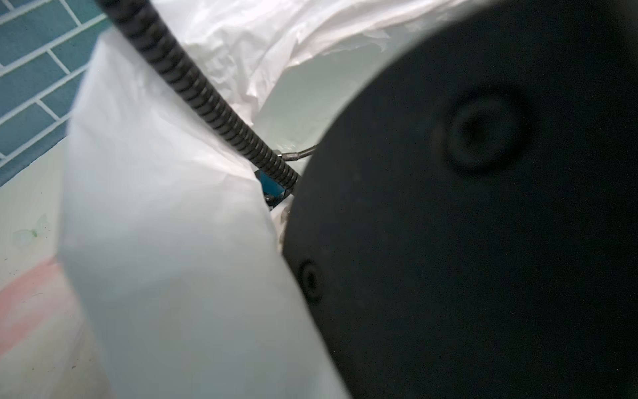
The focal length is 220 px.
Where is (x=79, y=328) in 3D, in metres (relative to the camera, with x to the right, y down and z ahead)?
(-0.254, 0.114, 0.243)

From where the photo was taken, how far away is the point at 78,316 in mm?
248

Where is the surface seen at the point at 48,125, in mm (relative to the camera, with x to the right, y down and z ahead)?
(-447, -146, 379)

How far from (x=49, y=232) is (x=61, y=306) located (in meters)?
0.105

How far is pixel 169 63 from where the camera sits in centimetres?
6.1

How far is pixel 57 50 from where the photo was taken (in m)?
0.361

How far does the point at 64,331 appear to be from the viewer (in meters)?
0.242

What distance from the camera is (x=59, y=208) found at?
1.009ft

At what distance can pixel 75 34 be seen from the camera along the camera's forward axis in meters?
0.371

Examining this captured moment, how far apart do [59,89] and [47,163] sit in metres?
0.131

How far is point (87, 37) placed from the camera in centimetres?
38.4

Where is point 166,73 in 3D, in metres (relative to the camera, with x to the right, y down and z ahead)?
(-0.040, -0.037, 0.062)

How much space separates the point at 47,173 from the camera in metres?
0.335
